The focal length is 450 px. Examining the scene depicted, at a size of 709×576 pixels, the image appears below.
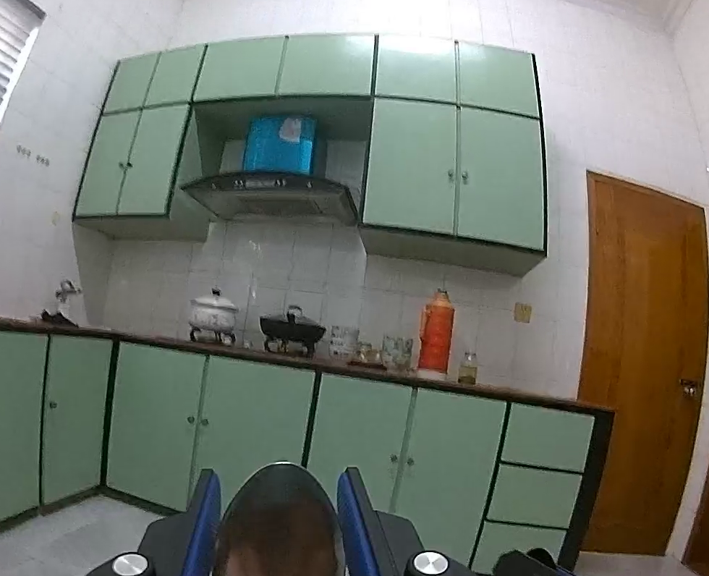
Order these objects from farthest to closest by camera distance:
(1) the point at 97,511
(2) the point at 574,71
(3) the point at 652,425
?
1. (2) the point at 574,71
2. (3) the point at 652,425
3. (1) the point at 97,511

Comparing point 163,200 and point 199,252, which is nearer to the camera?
point 163,200

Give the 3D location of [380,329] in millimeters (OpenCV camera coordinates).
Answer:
(131, 202, 2186)

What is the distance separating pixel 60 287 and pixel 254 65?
5.065ft

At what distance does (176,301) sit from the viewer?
233.7 centimetres

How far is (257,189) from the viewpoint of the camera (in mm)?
1907

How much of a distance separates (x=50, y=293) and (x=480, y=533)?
2315 mm

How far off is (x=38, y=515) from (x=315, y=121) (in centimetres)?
221.1

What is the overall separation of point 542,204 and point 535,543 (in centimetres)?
136.3

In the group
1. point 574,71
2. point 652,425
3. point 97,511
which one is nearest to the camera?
point 97,511

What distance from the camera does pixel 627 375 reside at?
2.022 metres

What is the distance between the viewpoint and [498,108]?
6.075 feet

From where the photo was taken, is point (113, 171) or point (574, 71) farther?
point (574, 71)

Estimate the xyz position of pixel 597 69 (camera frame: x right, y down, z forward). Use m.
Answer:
(1.634, -1.487, 2.343)

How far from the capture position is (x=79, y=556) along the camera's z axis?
3.546 feet

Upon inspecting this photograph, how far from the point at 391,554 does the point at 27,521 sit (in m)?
1.848

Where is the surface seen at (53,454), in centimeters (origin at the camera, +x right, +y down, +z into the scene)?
(-116.9, 61.8, 135.0)

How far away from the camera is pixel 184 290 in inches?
92.31

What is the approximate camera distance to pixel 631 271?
211.1cm

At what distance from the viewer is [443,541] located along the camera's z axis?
148.0cm

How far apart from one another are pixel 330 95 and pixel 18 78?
151.1 centimetres

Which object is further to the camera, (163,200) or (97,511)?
(163,200)

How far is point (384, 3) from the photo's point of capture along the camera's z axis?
2.544 meters
